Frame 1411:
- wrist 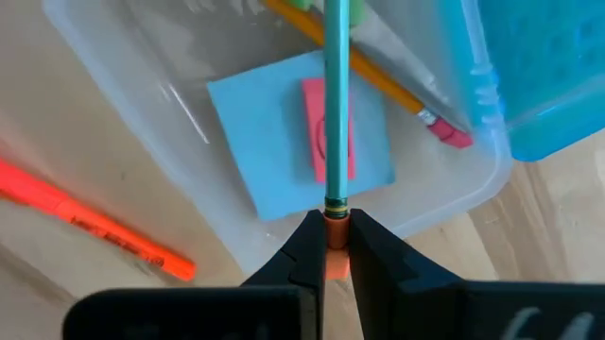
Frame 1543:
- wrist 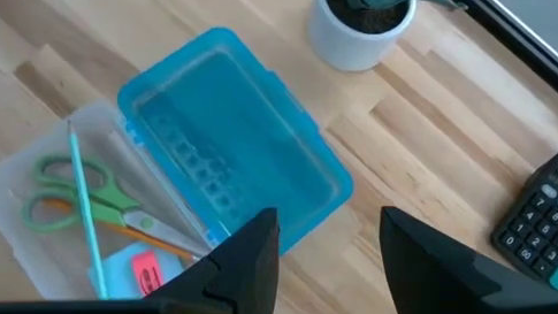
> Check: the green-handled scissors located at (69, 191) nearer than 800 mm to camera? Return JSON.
{"value": true}
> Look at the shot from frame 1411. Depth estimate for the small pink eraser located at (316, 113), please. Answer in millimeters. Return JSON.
{"value_mm": 144}
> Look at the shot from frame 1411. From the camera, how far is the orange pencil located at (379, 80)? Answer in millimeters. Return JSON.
{"value_mm": 149}
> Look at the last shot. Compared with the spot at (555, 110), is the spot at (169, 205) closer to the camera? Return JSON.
{"value": true}
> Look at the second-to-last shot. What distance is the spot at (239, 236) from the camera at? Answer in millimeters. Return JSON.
{"value_mm": 180}
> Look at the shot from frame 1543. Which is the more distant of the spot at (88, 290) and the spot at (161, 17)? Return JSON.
{"value": "spot at (161, 17)"}
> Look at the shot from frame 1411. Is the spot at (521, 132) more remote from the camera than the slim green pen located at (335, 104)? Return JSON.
{"value": true}
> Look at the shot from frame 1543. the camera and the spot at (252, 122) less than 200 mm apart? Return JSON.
{"value": false}
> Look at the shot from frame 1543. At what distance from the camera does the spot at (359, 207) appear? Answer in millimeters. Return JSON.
{"value_mm": 389}
